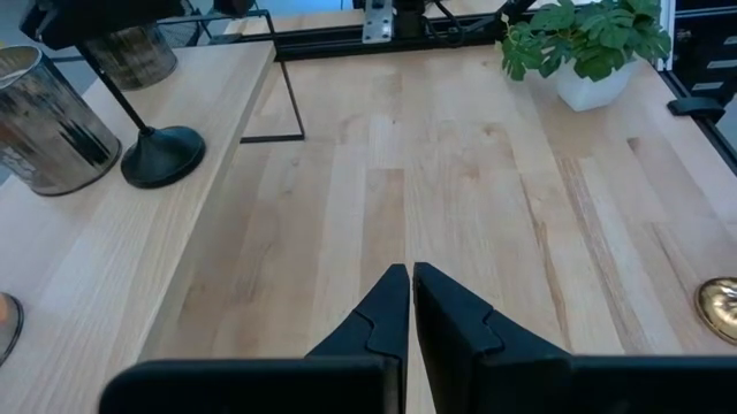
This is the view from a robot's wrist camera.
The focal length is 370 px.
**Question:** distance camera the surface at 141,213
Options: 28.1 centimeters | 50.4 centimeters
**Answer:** 28.1 centimeters

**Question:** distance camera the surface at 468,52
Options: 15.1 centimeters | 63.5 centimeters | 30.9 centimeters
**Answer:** 63.5 centimeters

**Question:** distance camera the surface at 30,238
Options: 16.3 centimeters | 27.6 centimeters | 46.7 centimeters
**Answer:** 27.6 centimeters

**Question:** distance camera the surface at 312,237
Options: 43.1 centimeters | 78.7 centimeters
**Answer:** 43.1 centimeters

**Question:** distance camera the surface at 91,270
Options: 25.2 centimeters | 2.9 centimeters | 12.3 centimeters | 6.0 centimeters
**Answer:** 25.2 centimeters

